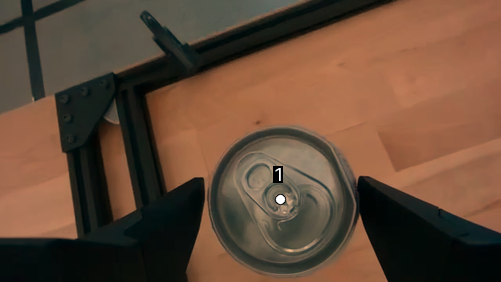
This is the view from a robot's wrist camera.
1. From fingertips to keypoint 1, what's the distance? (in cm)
roughly 1.1 centimeters
